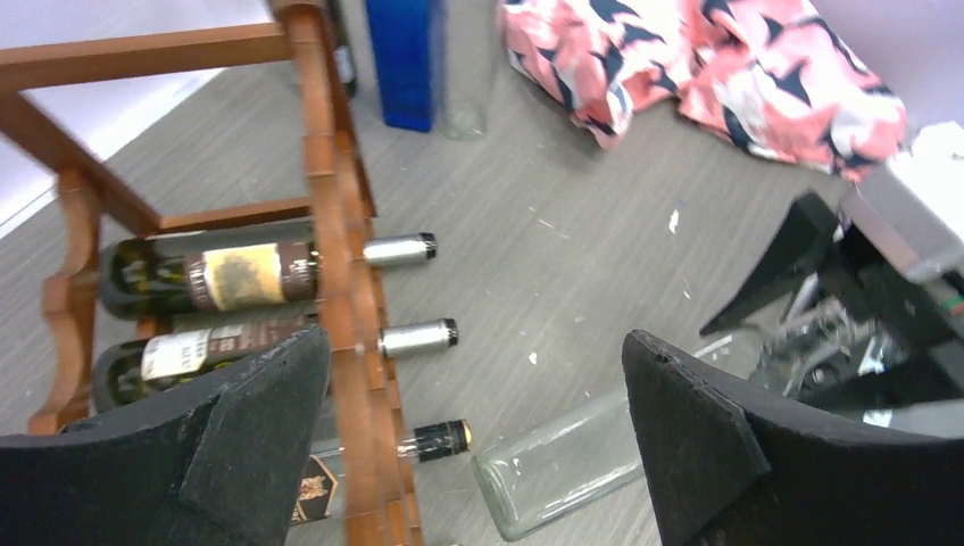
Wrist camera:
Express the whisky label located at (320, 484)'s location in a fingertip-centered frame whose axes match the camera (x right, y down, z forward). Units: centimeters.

-12.0, 14.0, 22.2

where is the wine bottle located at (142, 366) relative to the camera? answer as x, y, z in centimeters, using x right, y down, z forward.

-26.1, 7.0, 37.5

